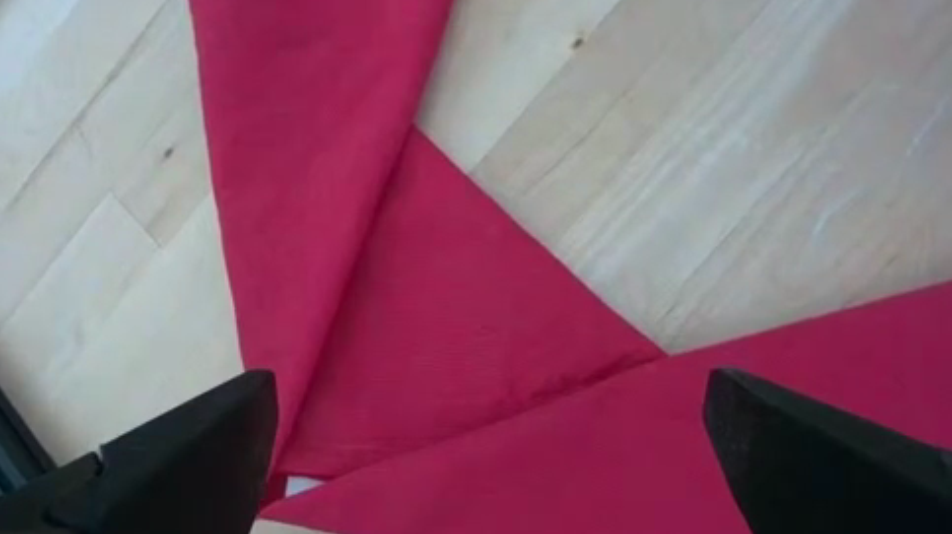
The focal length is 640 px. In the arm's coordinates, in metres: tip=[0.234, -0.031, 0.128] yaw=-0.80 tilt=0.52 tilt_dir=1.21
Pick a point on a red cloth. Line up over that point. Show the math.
Red cloth: at (493, 412)
Where the gripper would land: (554, 385)
Gap right in the image: about -0.024 m
Gap up in the image: about -0.010 m
Image right, in the arm's axes = (cos(yaw), sin(yaw)) = (cos(-0.80), sin(-0.80)) = (0.697, -0.717)
Image up, in the arm's axes = (-sin(yaw), cos(yaw)) = (0.717, 0.697)
Move = gap right * image right + gap up * image up = -0.024 * (0.697, -0.717) + (-0.010) * (0.717, 0.697) = (-0.024, 0.010) m
Goal = tip + move = (0.234, -0.031) + (-0.024, 0.010) = (0.210, -0.021) m
Distance to move = sqrt((-0.024)^2 + 0.010^2) = 0.026 m
Lined up before moving (within 0.02 m)? 0.026 >= 0.02, so no
